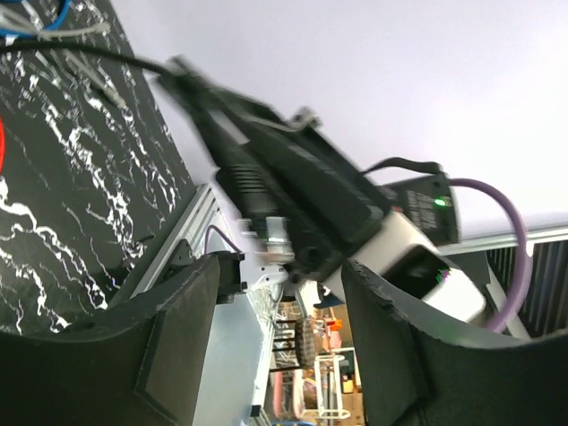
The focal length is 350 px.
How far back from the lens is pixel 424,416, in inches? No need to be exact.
~3 inches.
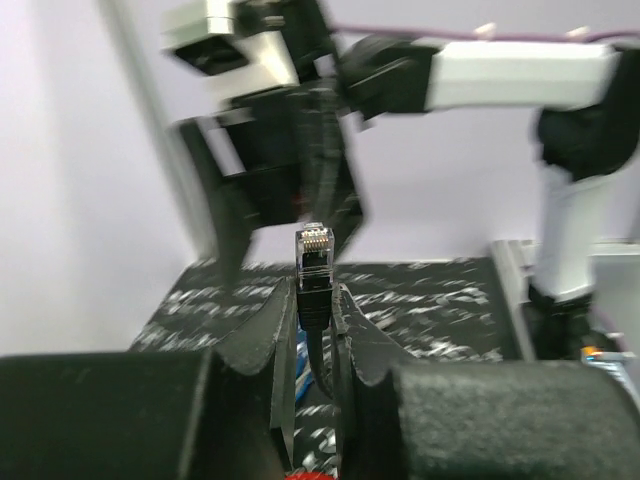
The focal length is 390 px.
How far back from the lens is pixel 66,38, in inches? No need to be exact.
~26 inches.
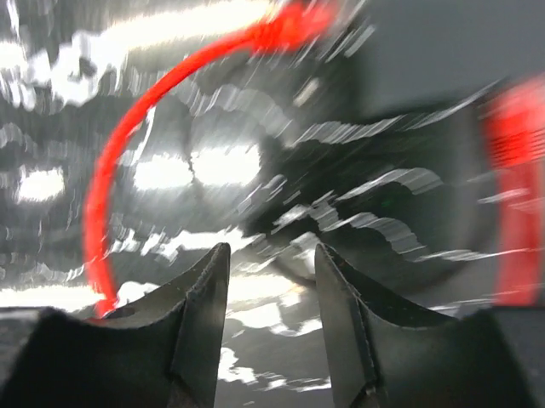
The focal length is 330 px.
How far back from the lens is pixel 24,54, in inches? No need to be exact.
~7 inches.
